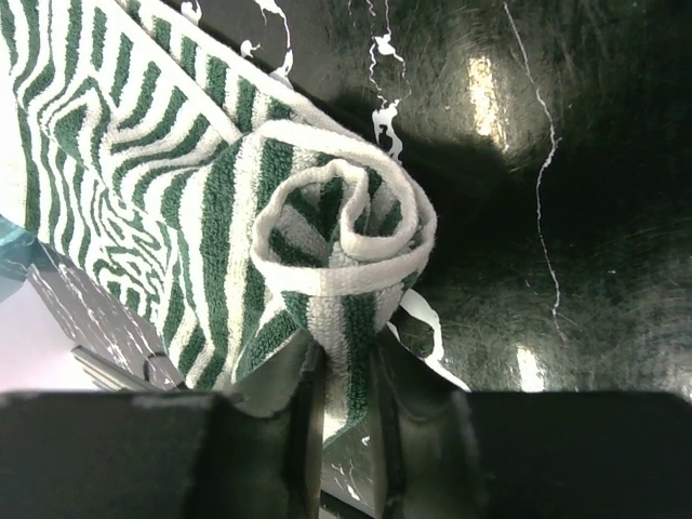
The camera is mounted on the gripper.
> Any idea how far the point at (402, 448) is from the point at (311, 30), in metres? A rough figure will do.
0.12
> Let me know the depth of the point at (576, 340). Measure in metres. A rough figure will do.
0.12
> Next, the distance between the point at (372, 114) and the point at (9, 121). Measure in metres. A rough figure will do.
0.24
> Estimate the depth separation of the point at (9, 121) relative to the point at (372, 114). Measure in metres. A rough figure will do.
0.12
> What's the range from the camera to the point at (134, 469), in metres? A rough figure will do.
0.03
> Along the viewing direction, how far away is the point at (402, 448), in metres? A rough figure will do.
0.05
> Which has the larger distance to the camera, the point at (188, 327) or the point at (311, 30)?
point at (188, 327)
